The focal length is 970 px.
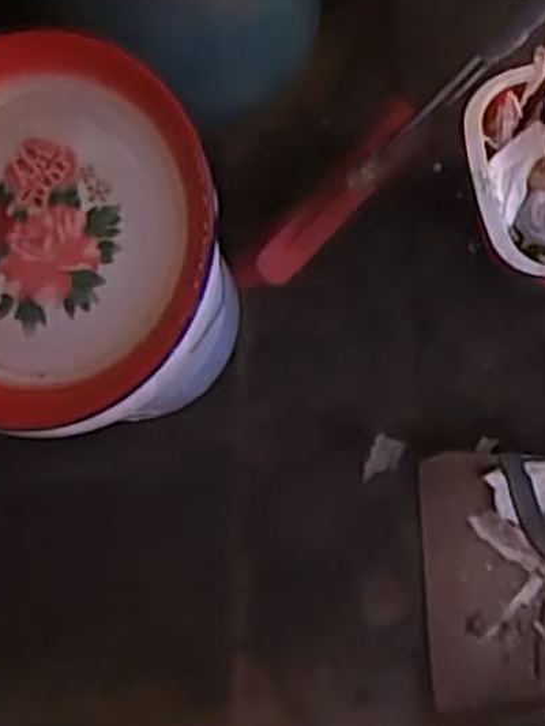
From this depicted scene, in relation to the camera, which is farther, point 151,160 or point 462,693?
point 462,693

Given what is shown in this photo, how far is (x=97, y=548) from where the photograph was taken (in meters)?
1.179

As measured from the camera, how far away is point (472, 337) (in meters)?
1.195

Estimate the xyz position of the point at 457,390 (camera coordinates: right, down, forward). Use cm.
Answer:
(23.2, 3.4, 119.9)

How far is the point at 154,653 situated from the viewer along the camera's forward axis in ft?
3.764

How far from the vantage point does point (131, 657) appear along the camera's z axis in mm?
1145

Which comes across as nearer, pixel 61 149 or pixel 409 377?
pixel 61 149

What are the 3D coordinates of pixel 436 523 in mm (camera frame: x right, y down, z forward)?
(194, 188, 1140)

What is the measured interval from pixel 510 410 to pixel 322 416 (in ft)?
0.770

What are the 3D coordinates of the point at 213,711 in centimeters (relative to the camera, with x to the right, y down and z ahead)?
(-6.2, 38.7, 112.8)

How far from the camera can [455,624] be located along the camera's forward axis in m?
1.122

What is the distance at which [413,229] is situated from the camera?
3.952ft

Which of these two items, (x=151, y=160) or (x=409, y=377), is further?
(x=409, y=377)

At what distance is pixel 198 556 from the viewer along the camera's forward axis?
118.7cm

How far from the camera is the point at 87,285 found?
2.869 feet

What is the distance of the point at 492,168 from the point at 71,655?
2.334 ft

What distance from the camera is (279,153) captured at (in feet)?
3.957

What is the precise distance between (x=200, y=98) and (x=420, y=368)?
16.70 inches

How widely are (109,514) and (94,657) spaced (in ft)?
0.518

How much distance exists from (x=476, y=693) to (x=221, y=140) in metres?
0.721

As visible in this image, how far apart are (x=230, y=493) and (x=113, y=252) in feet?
1.408
